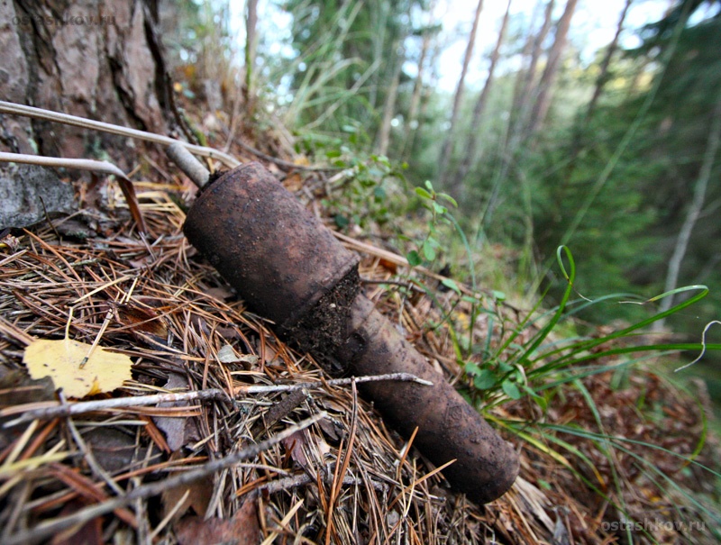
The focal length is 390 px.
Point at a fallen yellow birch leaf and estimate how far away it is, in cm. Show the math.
Location: (70, 368)
Opposite edges: (22, 356), (131, 376)
Apparent size = √((131 - 22)² + (376 - 356)²) = 111 px
True size ≈ 3.8 cm
Distance from the camera = focal length × true size / apparent size = 390 × 3.8 / 111 = 13.4 cm
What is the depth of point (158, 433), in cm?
13.9
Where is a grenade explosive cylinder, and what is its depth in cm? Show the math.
Location: (340, 320)
Opposite edges: (207, 187), (505, 490)
Apparent size = √((505 - 207)² + (490 - 187)²) = 425 px
True size ≈ 20.6 cm
Distance from the camera = focal length × true size / apparent size = 390 × 20.6 / 425 = 18.9 cm
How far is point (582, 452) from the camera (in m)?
0.270
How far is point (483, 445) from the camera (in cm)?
19.4
